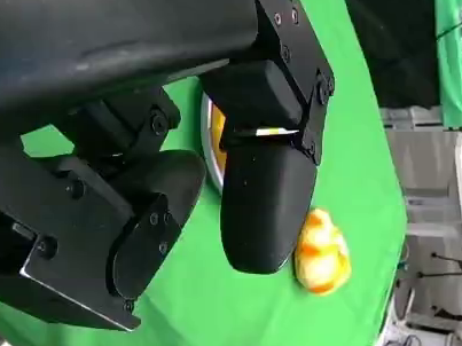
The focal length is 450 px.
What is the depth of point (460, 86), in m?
1.059
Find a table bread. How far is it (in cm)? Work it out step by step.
Pixel: (321, 251)
Edge pixels: (322, 210), (322, 295)
Size in pixels = 295 - 210 = 85 px
Physical size ≈ 10.2 cm
Distance = focal length * physical size / size in pixels = 450 * 10.2 / 85 = 54.0 cm
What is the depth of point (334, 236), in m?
0.556
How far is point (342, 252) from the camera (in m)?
0.564
